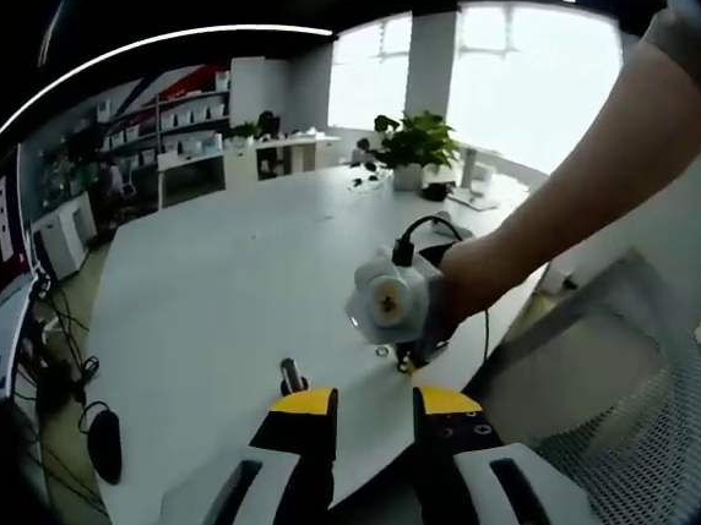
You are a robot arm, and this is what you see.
The upright stud at pixel <291, 375> is less than 20 cm from camera, true? Reply YES or NO. Answer: NO
Quick check: how far is the upright stud at pixel <291, 375> from the spot at <223, 278> (centimetres)? Leave out the unit. Answer: 32.5
If I'm looking through this camera, how far away is the white table at pixel <206, 294> (centimetres)? Leave out the unit. Answer: 45.6
How far are the white table at pixel <206, 294> and the spot at <200, 339> from each other (centimetres)? Leave out the unit. Answer: 12.1
Using depth, how far is the spot at <485, 136> from the spot at <289, 185> (centimetres)? Leave out the unit. Answer: 226.9
